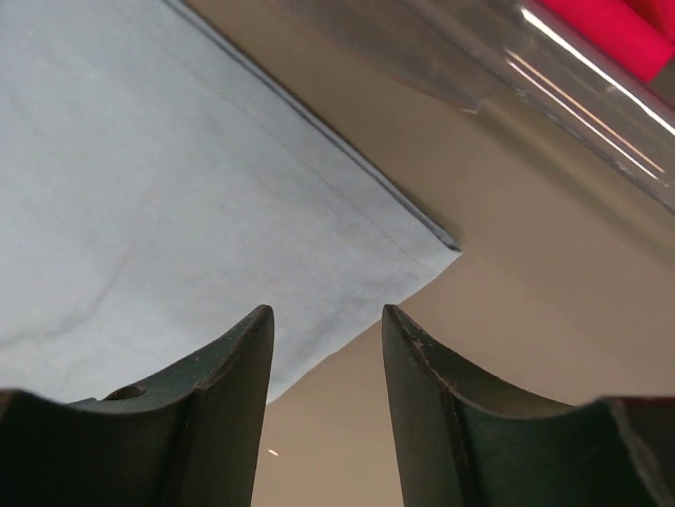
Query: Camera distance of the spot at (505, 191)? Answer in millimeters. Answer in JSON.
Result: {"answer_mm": 181}
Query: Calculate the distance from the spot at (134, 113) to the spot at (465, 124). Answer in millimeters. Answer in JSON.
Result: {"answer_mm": 163}
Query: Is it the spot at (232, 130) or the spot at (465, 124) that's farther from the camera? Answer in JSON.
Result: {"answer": "spot at (232, 130)"}
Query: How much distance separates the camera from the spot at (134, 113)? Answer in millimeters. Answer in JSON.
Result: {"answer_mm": 210}
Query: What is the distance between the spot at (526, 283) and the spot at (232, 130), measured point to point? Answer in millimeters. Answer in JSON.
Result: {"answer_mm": 160}
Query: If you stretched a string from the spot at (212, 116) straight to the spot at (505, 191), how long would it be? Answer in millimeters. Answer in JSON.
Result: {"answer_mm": 142}
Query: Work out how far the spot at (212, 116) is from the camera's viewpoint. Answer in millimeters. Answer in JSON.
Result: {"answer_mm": 200}
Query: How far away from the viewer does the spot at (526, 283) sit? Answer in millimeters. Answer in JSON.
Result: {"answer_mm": 198}
